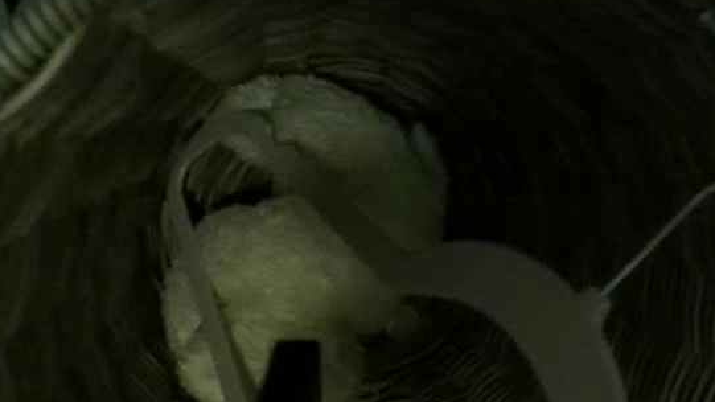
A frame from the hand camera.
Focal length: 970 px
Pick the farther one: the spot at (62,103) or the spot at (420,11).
The spot at (420,11).

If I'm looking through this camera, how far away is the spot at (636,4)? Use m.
0.274 meters.

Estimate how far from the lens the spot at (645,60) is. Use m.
0.308 meters.

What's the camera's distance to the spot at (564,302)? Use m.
0.264 meters.

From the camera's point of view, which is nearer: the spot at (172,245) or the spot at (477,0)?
The spot at (477,0).

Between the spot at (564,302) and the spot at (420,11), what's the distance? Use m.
0.141 meters.

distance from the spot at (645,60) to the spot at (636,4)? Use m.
0.038 meters.

